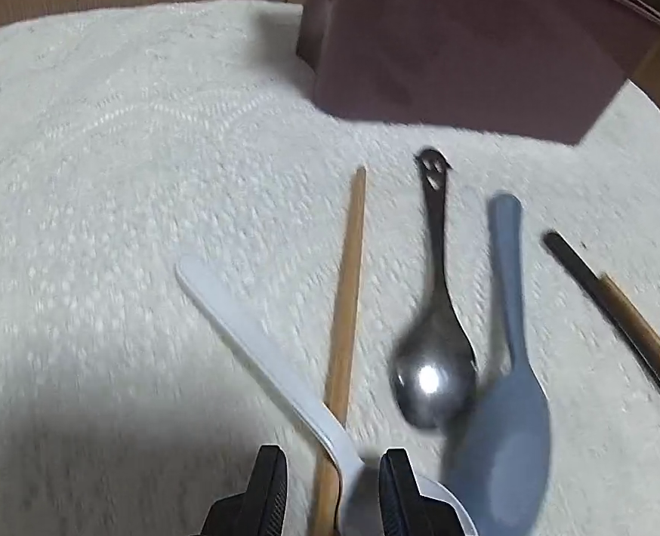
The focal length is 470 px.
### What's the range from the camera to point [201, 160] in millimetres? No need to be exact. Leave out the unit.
182

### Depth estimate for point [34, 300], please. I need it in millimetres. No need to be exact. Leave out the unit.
132

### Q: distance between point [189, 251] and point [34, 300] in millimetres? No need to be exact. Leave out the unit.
57

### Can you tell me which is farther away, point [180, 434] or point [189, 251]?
point [189, 251]

